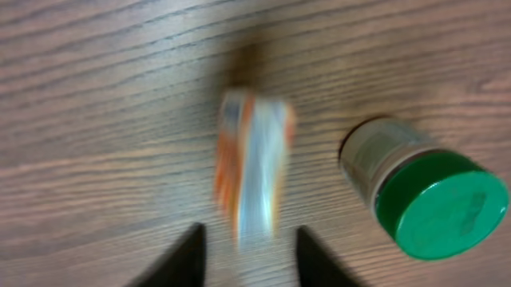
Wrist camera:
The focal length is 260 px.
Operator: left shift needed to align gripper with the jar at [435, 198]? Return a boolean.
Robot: False
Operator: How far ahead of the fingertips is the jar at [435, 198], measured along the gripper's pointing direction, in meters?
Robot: 0.046
